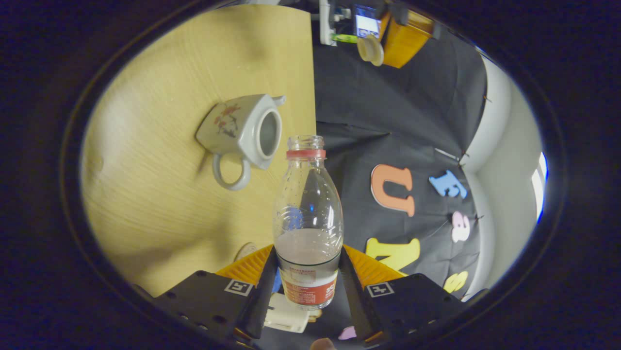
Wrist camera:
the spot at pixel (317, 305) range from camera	12.2 centimeters.
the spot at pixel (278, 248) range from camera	11.6 centimeters.
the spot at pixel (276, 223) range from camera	11.6 centimeters.
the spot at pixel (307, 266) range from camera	10.9 centimeters.
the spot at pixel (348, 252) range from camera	12.3 centimeters.
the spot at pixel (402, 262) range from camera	58.2 centimeters.
